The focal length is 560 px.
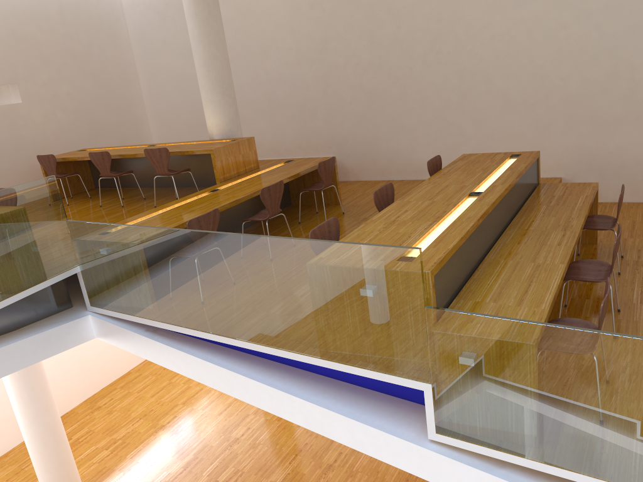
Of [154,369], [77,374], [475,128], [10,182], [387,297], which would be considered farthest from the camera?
[154,369]

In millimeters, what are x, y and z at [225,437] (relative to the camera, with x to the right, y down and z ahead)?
(-1265, 2592, 7357)

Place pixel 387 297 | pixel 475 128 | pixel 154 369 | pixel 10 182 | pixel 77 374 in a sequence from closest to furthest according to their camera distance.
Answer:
pixel 387 297, pixel 475 128, pixel 10 182, pixel 77 374, pixel 154 369

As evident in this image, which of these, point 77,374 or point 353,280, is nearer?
point 353,280

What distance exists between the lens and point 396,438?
125 inches

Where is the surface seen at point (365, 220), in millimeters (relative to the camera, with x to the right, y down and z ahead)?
(481, -225, 6141)

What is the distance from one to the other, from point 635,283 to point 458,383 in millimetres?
2457

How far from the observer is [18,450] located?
26.1ft

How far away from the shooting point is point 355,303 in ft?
10.2

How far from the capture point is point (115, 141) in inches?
368

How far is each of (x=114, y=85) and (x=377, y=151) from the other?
4.66 m

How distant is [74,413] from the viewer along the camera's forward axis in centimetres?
868

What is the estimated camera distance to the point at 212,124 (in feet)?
22.9

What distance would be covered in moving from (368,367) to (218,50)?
4.88 m

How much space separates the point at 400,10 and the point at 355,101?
4.35ft

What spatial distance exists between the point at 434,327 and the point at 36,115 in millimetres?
7458

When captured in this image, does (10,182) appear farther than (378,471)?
Yes

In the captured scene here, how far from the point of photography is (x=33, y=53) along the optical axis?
8059 millimetres

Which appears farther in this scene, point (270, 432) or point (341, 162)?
point (341, 162)

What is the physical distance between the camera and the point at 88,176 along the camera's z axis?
8.33 m

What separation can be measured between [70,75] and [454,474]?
816cm

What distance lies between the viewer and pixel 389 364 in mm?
3109

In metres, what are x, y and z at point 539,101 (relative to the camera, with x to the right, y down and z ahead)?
(2.59, -1.65, 6.62)
